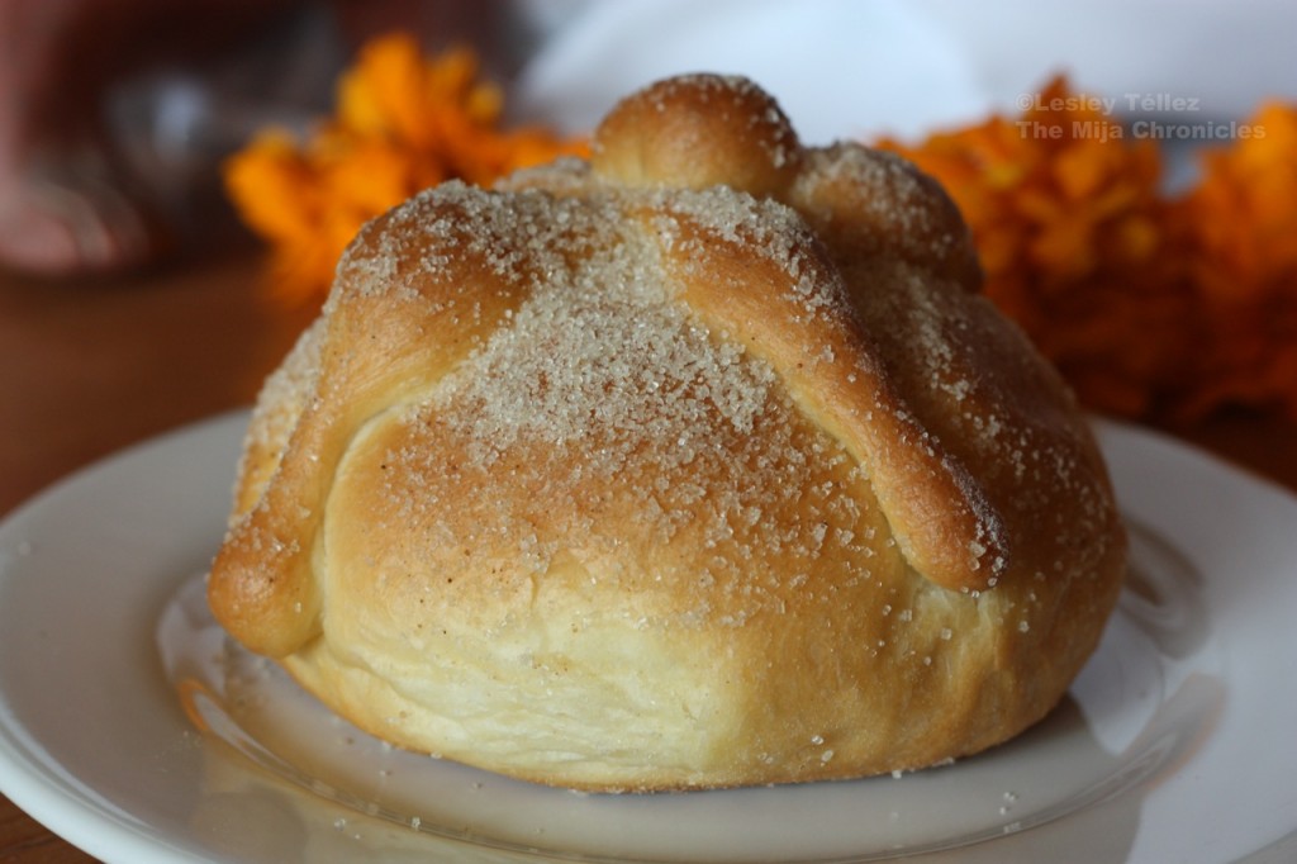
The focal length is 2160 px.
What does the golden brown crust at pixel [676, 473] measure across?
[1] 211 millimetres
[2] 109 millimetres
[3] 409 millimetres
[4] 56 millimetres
[2] 109 millimetres
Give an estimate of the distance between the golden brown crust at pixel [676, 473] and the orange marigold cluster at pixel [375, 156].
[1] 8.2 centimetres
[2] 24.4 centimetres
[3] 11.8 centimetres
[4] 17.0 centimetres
[4] 17.0 centimetres
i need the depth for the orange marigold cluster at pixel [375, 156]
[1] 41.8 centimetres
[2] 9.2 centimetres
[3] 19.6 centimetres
[1] 41.8 centimetres
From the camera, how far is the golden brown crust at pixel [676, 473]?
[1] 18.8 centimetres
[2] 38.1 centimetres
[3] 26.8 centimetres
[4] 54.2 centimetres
[3] 26.8 centimetres
